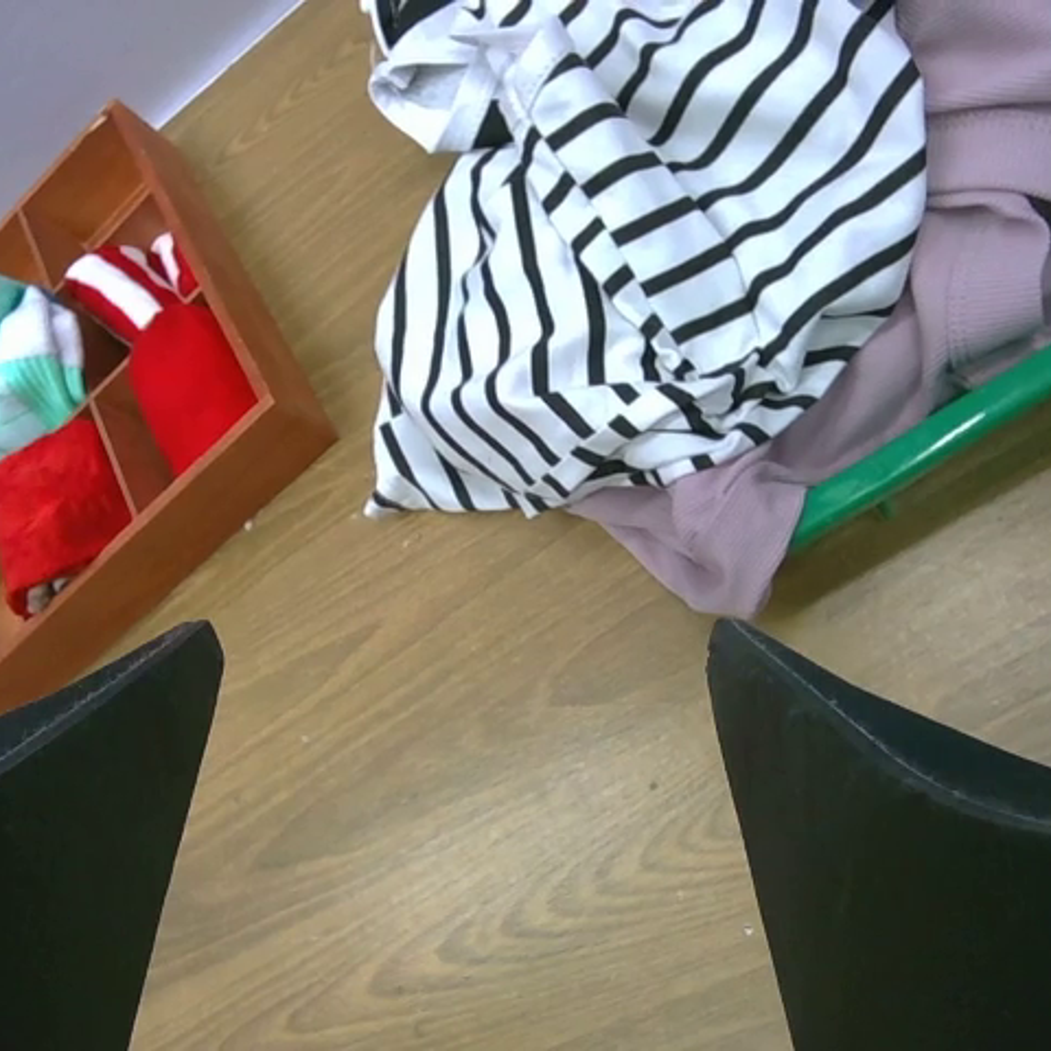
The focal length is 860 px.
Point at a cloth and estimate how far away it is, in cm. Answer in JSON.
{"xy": [631, 285], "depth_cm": 27.3}
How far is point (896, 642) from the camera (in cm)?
29.0
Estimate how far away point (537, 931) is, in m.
0.319
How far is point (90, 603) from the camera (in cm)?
41.9
